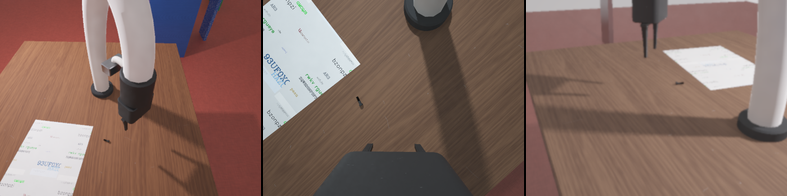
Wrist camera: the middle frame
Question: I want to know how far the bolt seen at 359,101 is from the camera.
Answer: 0.250 m.

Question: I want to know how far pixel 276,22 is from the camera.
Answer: 0.253 m.

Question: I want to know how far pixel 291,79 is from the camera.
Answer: 0.256 m.

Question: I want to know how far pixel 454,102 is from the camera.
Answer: 0.254 m.

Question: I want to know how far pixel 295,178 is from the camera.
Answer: 0.262 m.

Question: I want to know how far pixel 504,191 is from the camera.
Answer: 0.918 m.

